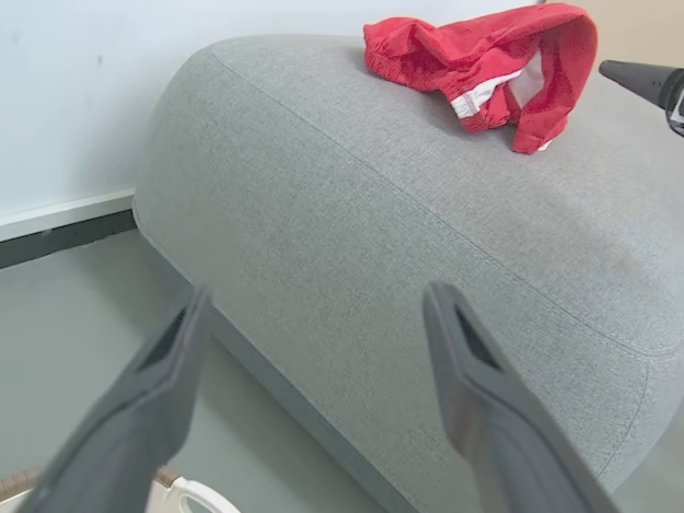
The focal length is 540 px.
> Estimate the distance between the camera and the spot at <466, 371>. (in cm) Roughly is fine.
9
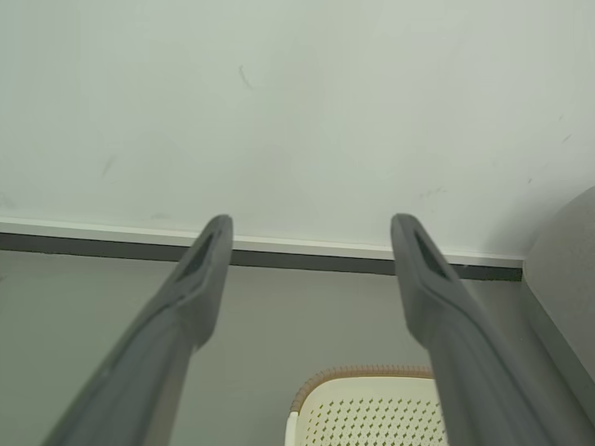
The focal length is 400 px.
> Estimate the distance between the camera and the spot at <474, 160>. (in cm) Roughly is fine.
71
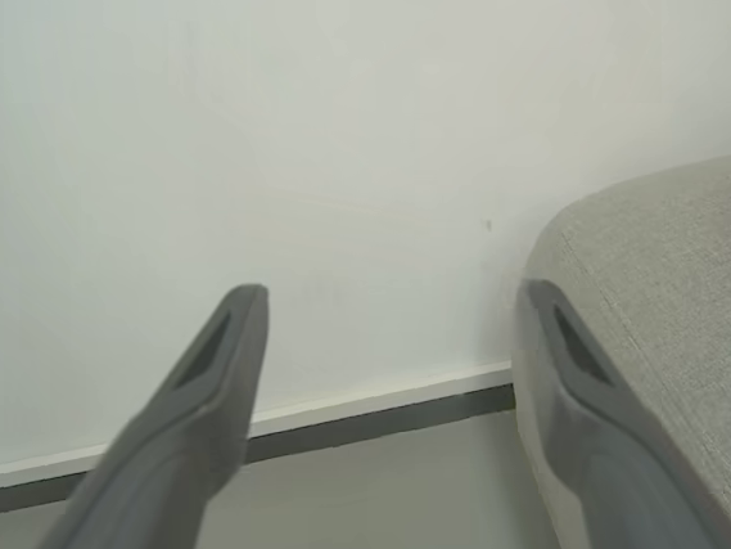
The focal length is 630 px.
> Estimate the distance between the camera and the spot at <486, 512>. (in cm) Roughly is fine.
64
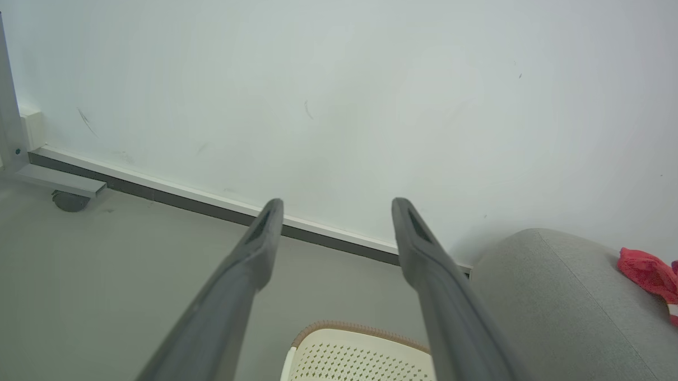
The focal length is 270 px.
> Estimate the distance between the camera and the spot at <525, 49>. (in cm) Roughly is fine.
55
